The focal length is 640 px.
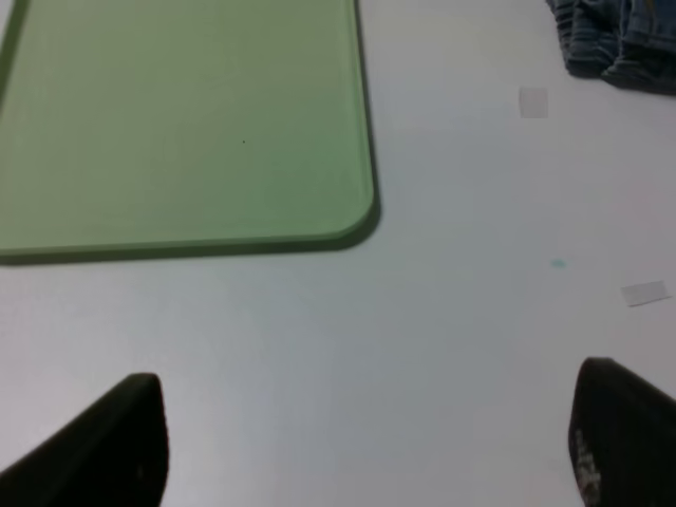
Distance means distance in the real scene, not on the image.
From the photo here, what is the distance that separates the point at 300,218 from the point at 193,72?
133mm

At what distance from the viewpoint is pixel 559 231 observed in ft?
1.17

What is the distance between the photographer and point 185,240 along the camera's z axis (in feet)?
1.15

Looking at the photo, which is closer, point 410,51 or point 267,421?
point 267,421

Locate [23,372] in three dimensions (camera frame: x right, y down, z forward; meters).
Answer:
(-0.152, 0.058, 0.315)

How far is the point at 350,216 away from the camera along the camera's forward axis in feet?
1.18

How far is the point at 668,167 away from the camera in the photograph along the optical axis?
380mm

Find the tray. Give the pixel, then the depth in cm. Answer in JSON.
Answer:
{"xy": [190, 128], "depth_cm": 39.1}

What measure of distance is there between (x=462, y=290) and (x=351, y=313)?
0.196 ft

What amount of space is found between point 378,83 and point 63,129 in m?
0.20

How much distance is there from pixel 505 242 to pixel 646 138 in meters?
0.12

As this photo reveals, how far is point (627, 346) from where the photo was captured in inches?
12.63

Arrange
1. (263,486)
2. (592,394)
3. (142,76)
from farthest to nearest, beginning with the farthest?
(142,76)
(263,486)
(592,394)

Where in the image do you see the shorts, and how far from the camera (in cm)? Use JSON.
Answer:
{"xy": [618, 37], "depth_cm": 41.3}

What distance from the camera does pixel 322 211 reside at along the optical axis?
36.0cm

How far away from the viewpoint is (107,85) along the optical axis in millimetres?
408

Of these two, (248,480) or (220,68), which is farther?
(220,68)

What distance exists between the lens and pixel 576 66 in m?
0.42

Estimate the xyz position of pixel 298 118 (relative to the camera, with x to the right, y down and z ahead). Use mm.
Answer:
(-24, -82, 396)
